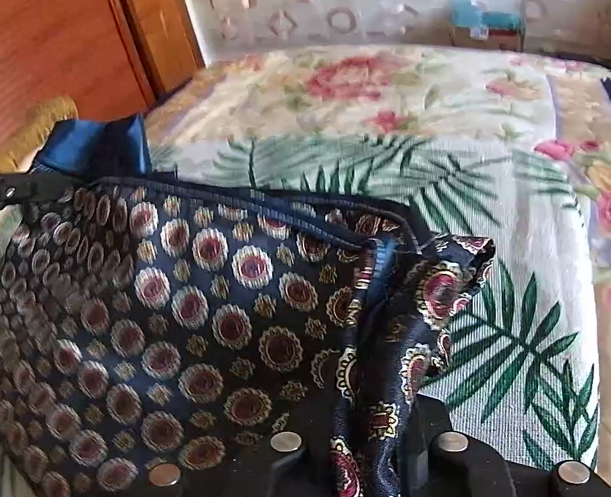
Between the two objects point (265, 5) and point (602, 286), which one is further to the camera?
point (265, 5)

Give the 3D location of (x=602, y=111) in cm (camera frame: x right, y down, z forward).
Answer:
(71.8, -35.6, 74.7)

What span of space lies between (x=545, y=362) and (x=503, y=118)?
777mm

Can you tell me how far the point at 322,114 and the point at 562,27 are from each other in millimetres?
1284

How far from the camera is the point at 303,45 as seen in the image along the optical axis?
6.219ft

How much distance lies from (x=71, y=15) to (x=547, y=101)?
133.8 cm

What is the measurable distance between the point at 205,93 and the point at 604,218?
1185 mm

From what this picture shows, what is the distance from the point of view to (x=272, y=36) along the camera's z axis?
1915mm

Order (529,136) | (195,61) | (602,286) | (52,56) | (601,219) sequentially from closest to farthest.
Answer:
(602,286) < (601,219) < (529,136) < (52,56) < (195,61)

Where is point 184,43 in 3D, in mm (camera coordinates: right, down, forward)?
(-711, -1136, 1959)

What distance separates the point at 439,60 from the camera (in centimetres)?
107.2

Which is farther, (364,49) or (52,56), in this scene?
(364,49)

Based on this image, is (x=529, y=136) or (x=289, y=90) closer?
(x=529, y=136)

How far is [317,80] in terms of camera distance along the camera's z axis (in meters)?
1.110

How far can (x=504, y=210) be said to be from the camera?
9.83 inches

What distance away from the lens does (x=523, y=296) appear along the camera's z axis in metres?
0.204

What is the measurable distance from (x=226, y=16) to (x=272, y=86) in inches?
45.30

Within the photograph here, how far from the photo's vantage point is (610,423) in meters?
0.324

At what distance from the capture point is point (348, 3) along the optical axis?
1647 millimetres

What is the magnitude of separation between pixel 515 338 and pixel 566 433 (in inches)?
2.37

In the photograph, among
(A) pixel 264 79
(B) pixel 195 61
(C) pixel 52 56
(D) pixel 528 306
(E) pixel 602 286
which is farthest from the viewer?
(B) pixel 195 61

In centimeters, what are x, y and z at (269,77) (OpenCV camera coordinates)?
(-12.7, -54.6, 120.2)

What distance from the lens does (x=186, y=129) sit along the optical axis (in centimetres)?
106.3
